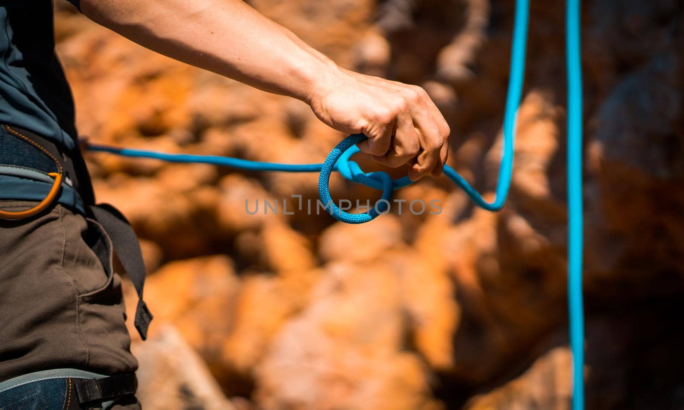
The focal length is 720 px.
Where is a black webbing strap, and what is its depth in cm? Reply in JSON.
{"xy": [126, 257], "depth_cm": 68.3}
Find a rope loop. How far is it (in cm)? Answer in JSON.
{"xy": [357, 177], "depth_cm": 64.0}
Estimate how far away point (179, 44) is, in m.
0.534
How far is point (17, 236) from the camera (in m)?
0.550
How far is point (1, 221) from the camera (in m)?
0.547
